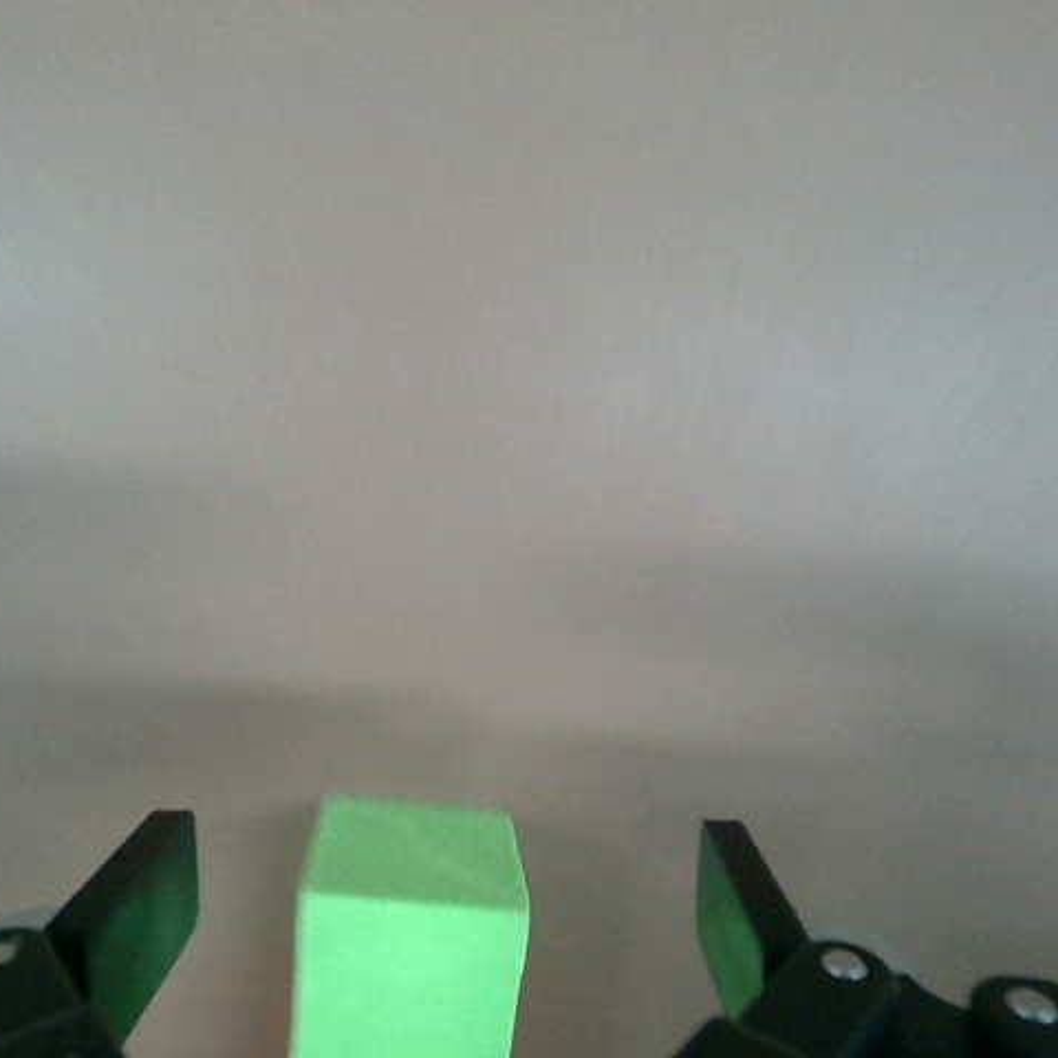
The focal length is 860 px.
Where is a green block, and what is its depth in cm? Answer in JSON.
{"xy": [413, 924], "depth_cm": 22.3}
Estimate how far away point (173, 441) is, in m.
0.265
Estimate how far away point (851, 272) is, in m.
0.276
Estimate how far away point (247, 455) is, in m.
0.268
